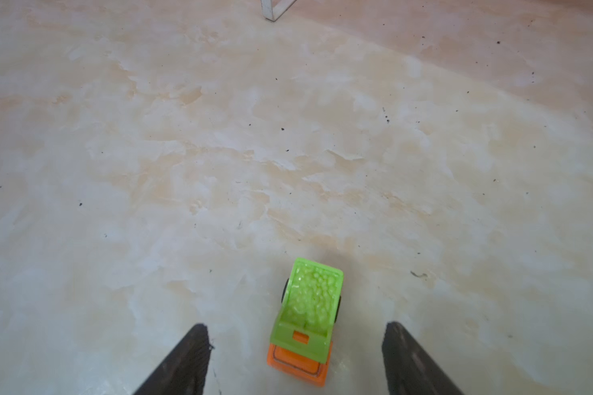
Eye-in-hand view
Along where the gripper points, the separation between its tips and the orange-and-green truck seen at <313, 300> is 27 mm.
